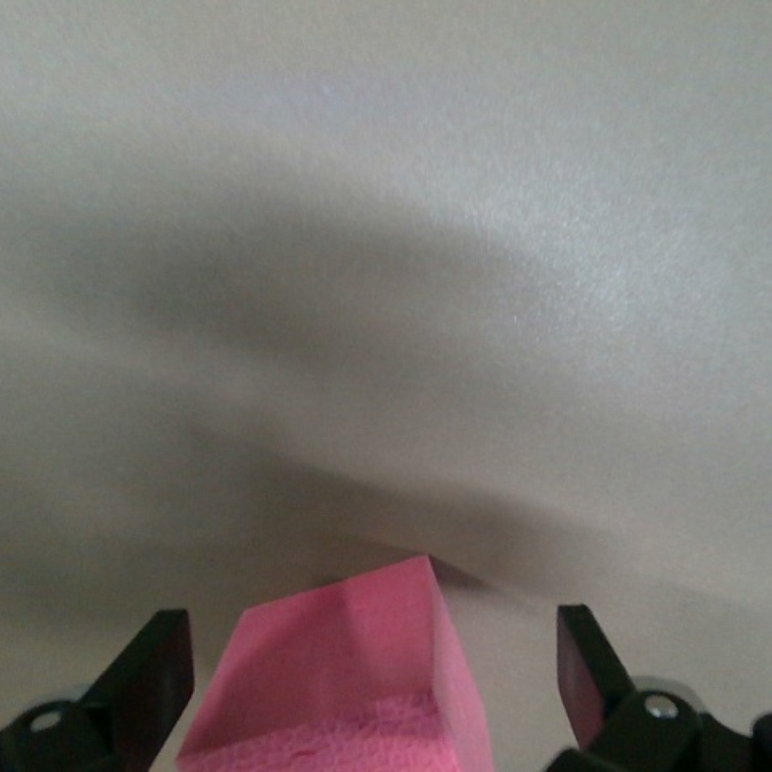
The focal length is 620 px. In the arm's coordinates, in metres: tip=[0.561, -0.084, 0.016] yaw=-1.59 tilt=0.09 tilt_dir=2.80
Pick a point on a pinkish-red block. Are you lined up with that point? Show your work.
Pinkish-red block: at (349, 682)
Going straight down, the gripper lands at: (376, 615)
Error right in the image ≈ -0.002 m
Error up in the image ≈ 0.005 m, ignoring height (the point only appears below the landing spot because of the viewpoint)
Image right, in the arm's axes = (cos(yaw), sin(yaw)) = (cos(-1.59), sin(-1.59)) = (-0.019, -1.000)
Image up, in the arm's axes = (-sin(yaw), cos(yaw)) = (1.000, -0.019)
Move = error right × image right + error up × image up = -0.002 × (-0.019, -1.000) + 0.005 × (1.000, -0.019) = (0.005, 0.002) m
New position = tip + move = (0.561, -0.084) + (0.005, 0.002) = (0.566, -0.082) m
Length of the move = √(0.005² + 0.002²) = 0.005 m
Lined up (within 0.02 m)? 0.005 < 0.02, so yes
